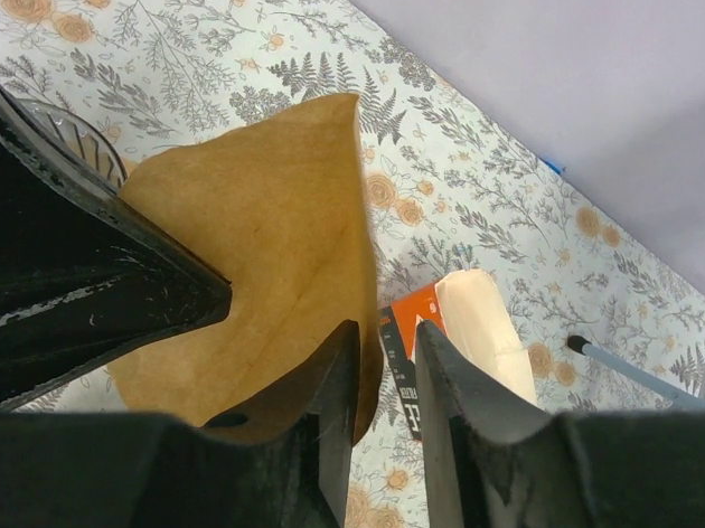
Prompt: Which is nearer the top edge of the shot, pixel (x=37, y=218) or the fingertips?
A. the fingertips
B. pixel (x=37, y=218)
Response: B. pixel (x=37, y=218)

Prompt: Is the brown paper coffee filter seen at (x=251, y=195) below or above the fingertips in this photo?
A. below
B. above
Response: B. above

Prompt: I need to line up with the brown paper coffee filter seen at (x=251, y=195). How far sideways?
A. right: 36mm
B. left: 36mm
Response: B. left: 36mm

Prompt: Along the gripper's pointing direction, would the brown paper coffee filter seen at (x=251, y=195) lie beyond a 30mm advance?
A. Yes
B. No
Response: B. No

